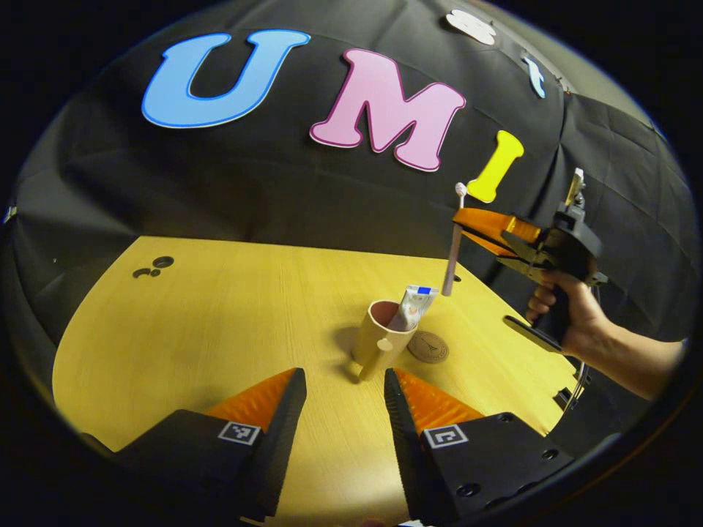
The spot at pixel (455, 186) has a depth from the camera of 62.8 centimeters.
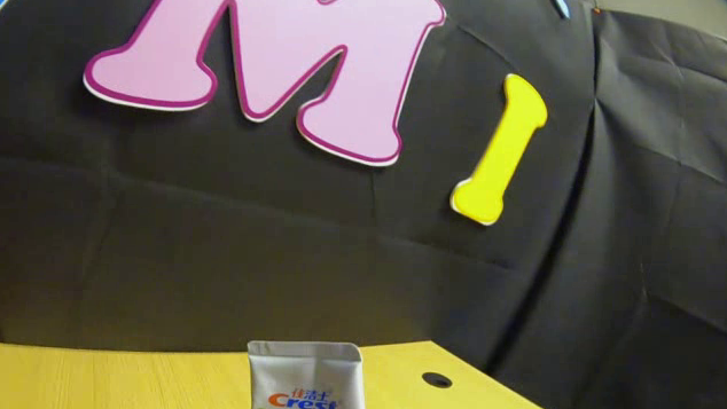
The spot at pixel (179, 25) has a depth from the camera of 27.9 centimeters.
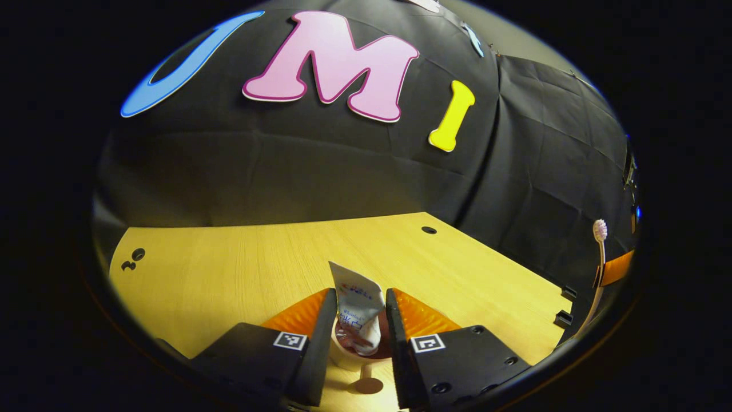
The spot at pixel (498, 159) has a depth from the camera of 68.1 centimeters.
